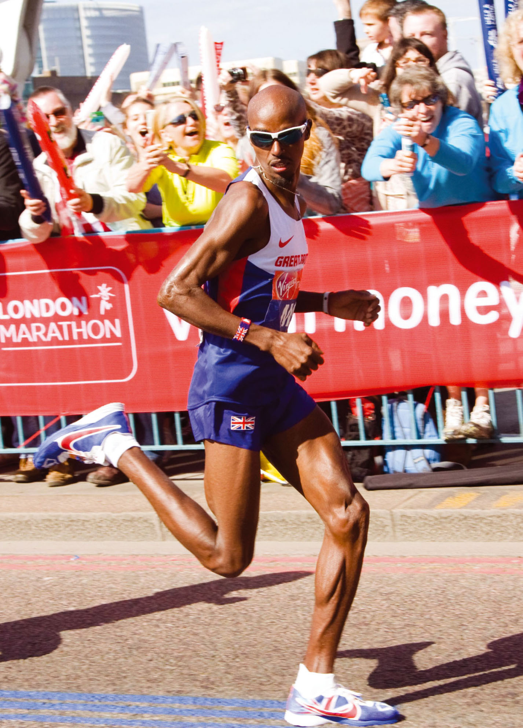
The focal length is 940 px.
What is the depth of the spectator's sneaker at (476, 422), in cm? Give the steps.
Edges: (477, 405), (477, 439)
Real size across the line of sight ≈ 21.2 cm
Apparent size = 439 − 405 = 34 px
Depth = focal length × real size ÷ apparent size = 940 × 21.2 ÷ 34 = 586.1 cm
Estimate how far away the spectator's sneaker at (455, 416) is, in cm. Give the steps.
Edges: (451, 398), (454, 439)
Real size across the line of sight ≈ 26.6 cm
Apparent size = √((454 − 451)² + (439 − 398)²) = 41 px
Depth = focal length × real size ÷ apparent size = 940 × 26.6 ÷ 41 = 609.9 cm
